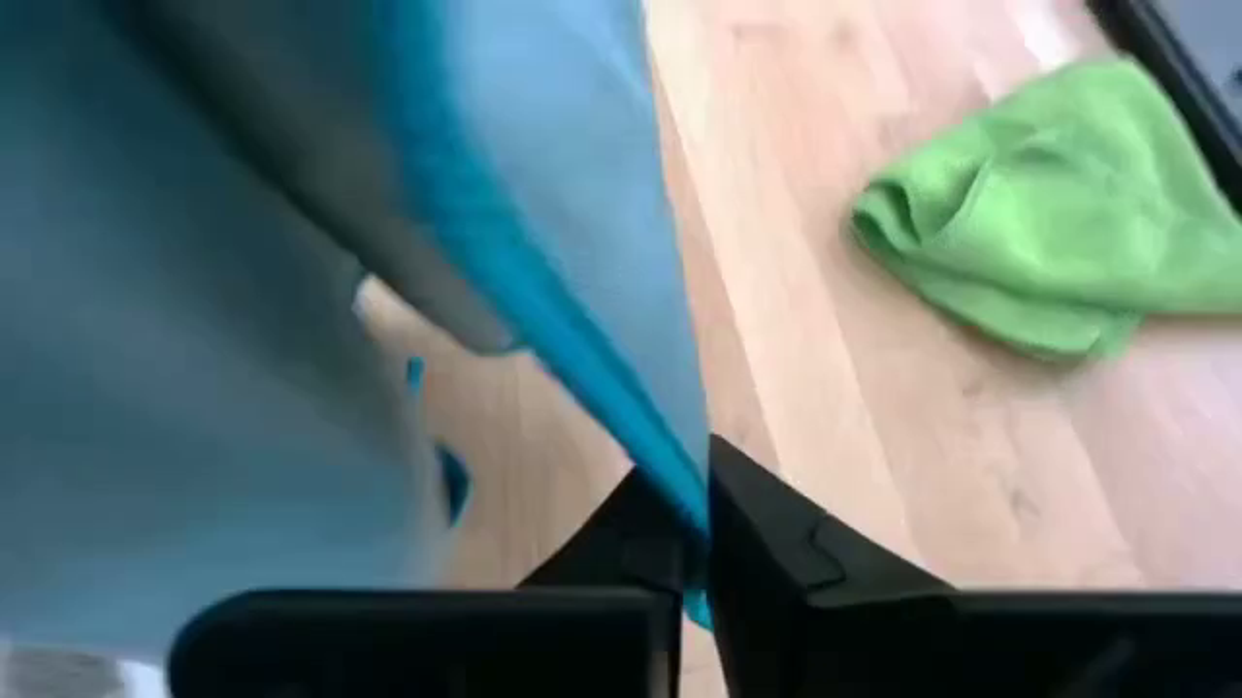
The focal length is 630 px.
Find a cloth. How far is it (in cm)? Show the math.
Position in the image: (1050, 222)
Opposite edges: (982, 113), (1116, 351)
Span in the image = √((1116 - 982)² + (351 - 113)²) = 273 px
Physical span ≈ 13.3 cm
Depth = focal length · physical span / span in the image = 630 · 13.3 / 273 = 30.7 cm
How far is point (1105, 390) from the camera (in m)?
0.286
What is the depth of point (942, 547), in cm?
24.3
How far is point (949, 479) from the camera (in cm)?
25.4
